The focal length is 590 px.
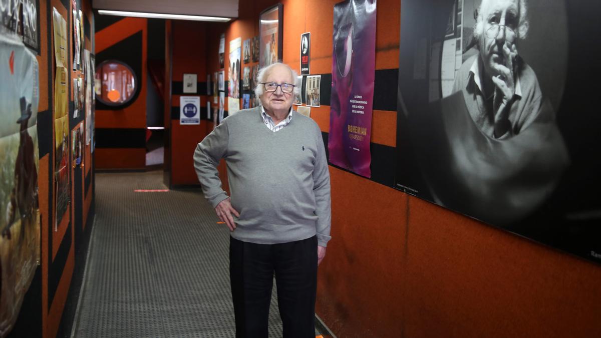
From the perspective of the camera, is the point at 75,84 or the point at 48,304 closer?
the point at 48,304

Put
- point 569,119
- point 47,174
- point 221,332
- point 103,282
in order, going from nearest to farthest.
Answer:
1. point 569,119
2. point 47,174
3. point 221,332
4. point 103,282

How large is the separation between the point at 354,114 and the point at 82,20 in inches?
114

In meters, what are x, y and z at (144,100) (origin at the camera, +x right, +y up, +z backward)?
(-2.84, 1.24, -10.66)

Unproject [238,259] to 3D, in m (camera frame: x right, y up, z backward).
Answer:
(-0.26, -0.38, -2.50)

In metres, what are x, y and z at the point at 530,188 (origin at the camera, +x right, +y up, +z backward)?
(0.68, -0.06, -1.74)

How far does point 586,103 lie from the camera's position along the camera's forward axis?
5.00ft

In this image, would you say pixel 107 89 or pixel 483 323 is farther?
pixel 107 89

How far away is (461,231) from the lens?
7.08 ft

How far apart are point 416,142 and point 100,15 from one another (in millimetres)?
9715

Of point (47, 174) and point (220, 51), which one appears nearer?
point (47, 174)

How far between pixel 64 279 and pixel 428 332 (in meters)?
2.20

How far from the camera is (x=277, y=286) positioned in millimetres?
2635

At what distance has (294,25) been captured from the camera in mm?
4387

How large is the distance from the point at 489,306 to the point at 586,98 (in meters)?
0.80

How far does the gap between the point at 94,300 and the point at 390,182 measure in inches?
98.9

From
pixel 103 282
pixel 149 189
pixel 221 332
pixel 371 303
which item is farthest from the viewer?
pixel 149 189

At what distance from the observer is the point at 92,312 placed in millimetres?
3924

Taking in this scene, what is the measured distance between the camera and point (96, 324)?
3732mm

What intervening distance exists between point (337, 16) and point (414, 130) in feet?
3.90

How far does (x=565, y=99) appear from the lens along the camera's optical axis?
5.24 feet

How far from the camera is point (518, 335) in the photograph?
1847 mm

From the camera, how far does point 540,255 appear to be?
1.74 metres
